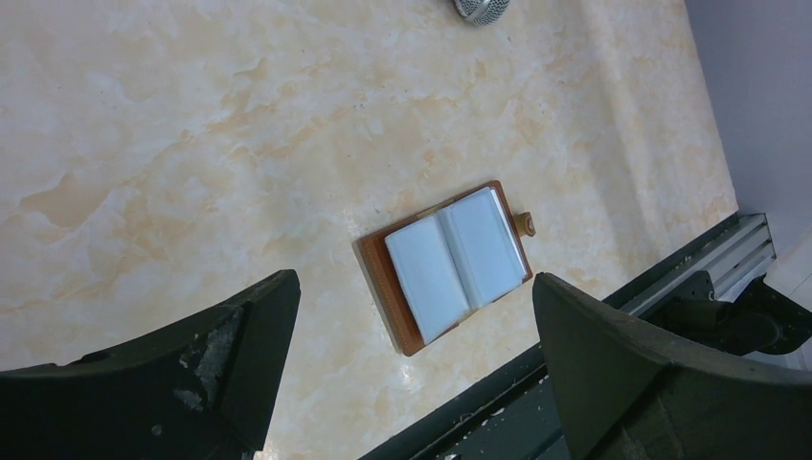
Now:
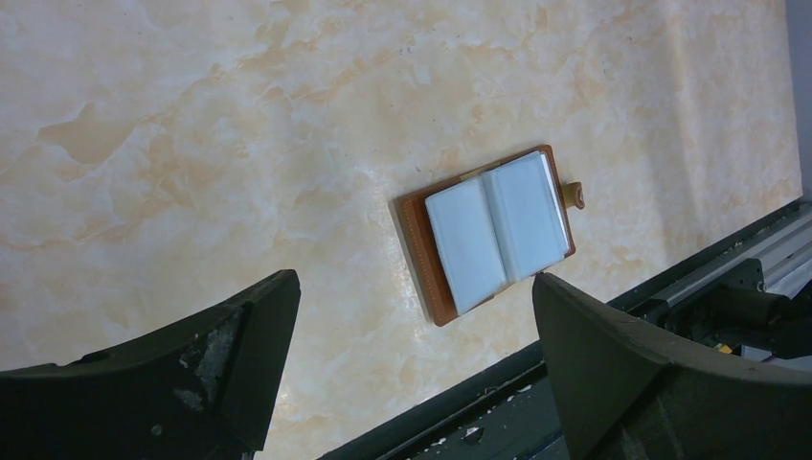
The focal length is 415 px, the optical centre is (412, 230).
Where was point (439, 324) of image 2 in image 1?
[409, 354]
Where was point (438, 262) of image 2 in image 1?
[402, 295]
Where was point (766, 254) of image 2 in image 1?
[713, 266]
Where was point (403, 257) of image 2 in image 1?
[369, 293]
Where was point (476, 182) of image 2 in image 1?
[432, 219]
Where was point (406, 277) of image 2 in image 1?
[373, 312]
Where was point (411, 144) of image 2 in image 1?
[369, 188]
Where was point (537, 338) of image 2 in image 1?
[507, 361]
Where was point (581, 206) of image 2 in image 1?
[532, 234]
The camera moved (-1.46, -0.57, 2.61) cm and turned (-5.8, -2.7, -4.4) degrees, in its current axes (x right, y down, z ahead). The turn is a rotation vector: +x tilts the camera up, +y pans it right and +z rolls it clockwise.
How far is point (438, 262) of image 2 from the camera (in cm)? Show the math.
Same point in image 1: (402, 295)
Lens distortion: small
Corrected for the turn = (402, 295) rotated by (5.8, 2.7, 4.4) degrees = (418, 252)
Parallax in x = 418 - 438 = -20 px
Pixels from centre = 418 - 412 = 6 px
Depth = (focal length × move right - pixels from centre × move ahead) / parallax = (415 × (-1.46) - 6 × 2.61) / (-20) = (-605.9 - 15.66) / (-20) = -621.56 / (-20) = 31.1 cm
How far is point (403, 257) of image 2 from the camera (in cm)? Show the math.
Same point in image 1: (369, 293)
Lens distortion: small
Corrected for the turn = (369, 293) rotated by (5.8, 2.7, 4.4) degrees = (386, 248)
Parallax in x = 386 - 403 = -17 px
Pixels from centre = 386 - 412 = -26 px
Depth = (focal length × move right - pixels from centre × move ahead) / parallax = (415 × (-1.46) - (-26) × 2.61) / (-17) = (-605.9 - (-67.86)) / (-17) = -538.04 / (-17) = 31.6 cm
